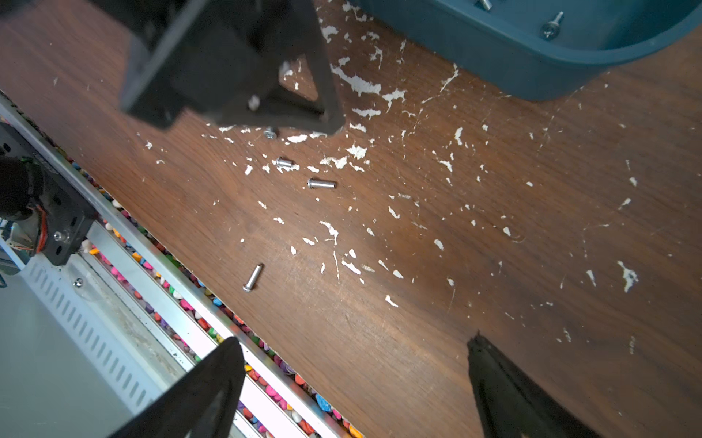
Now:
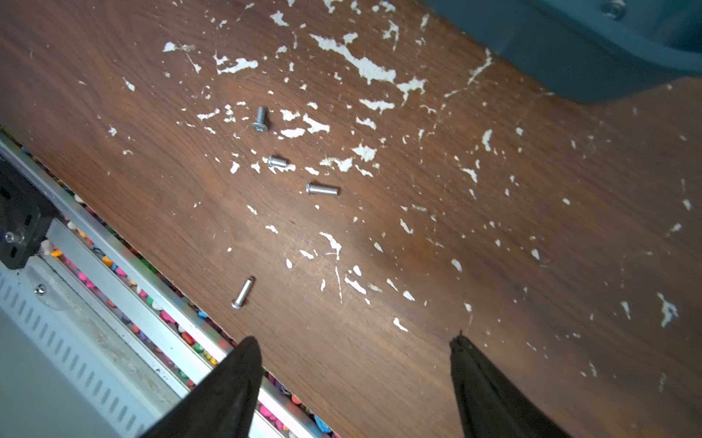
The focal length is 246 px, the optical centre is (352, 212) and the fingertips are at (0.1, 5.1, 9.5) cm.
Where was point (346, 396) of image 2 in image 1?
[344, 372]
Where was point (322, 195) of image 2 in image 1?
[321, 189]
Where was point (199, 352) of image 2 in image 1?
[213, 337]
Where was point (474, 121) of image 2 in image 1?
[447, 121]
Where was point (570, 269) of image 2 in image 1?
[538, 243]
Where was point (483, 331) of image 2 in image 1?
[466, 303]
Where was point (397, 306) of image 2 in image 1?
[388, 284]
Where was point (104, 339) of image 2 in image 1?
[129, 326]
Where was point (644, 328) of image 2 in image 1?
[610, 294]
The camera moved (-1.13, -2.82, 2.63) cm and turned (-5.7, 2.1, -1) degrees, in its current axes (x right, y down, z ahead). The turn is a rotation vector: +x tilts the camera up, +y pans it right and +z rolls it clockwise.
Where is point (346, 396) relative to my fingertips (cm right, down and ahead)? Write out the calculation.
Match in image 1: (344, 372)
Lens distortion: small
Corrected for the turn = (344, 372) rotated by (5.7, -2.1, 1) degrees = (333, 339)
Parallax in y = 339 - 396 = -57 px
Pixels from centre = 339 - 212 = 127 px
Depth = (focal length * move down - pixels from centre * move ahead) / parallax = (246 * (-2.82) - 127 * 2.63) / (-57) = (-693.72 - 334.01) / (-57) = -1027.73 / (-57) = 18.0 cm
Right of the camera: about -0.5 cm
Down from the camera: about 12.5 cm
From the fingertips = (right, down, depth) - fingertips = (-0.5, 12.5, 18.0) - (0.1, 5.1, 9.5) = (-0.6, 7.4, 8.5) cm
Is that point where the fingertips would close? no
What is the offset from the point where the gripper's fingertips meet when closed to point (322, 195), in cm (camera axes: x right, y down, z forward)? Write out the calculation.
Match in image 1: (321, 189)
Lens distortion: small
Corrected for the turn = (321, 189) rotated by (5.7, -2.1, 1) degrees = (312, 163)
Parallax in y = 163 - 195 = -32 px
Pixels from centre = 163 - 212 = -49 px
Depth = (focal length * move down - pixels from centre * move ahead) / parallax = (246 * (-2.82) - (-49) * 2.63) / (-32) = (-693.72 - (-128.87)) / (-32) = -564.85 / (-32) = 17.7 cm
Right of the camera = (x - centre x) * depth / focal length = (322 - 352) * 17.7 / 246 = -2.2 cm
Down from the camera = (y - centre y) * depth / focal length = (195 - 212) * 17.7 / 246 = -1.2 cm
From the fingertips = (right, down, depth) - fingertips = (-2.2, -1.2, 17.7) - (0.1, 5.1, 9.5) = (-2.3, -6.3, 8.2) cm
Is that point where the fingertips would close? no
